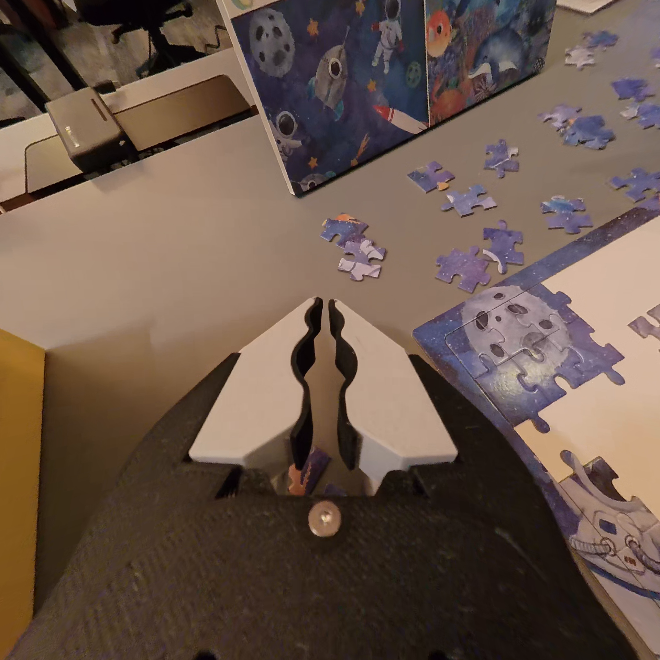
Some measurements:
- depth reading for the puzzle tray seen at (433, 342): 18.0 cm
- farther item, point (262, 77) vs point (72, 125): point (72, 125)
- 3D distance between point (97, 207) and the puzzle tray seen at (433, 342): 33.2 cm
